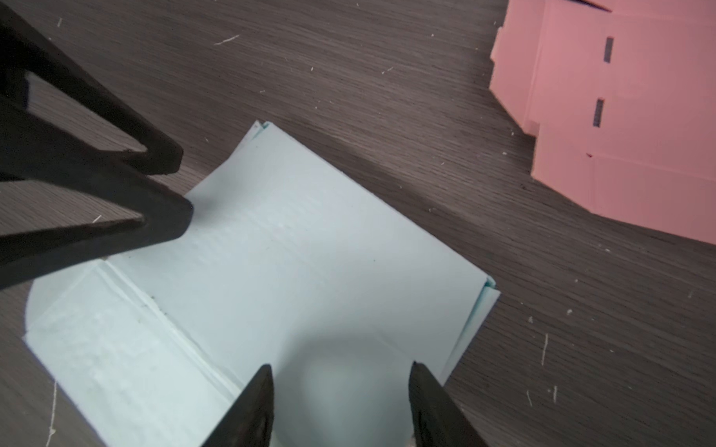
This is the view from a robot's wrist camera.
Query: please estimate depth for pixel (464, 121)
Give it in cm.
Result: 18.6 centimeters
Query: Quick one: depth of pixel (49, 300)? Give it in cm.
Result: 10.8 centimeters
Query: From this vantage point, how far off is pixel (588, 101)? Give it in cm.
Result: 17.8 centimeters
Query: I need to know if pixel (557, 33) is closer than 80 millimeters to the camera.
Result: no
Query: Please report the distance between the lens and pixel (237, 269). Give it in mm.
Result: 116 millimeters
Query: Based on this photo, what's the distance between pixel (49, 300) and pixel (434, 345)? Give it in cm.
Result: 16.9 centimeters
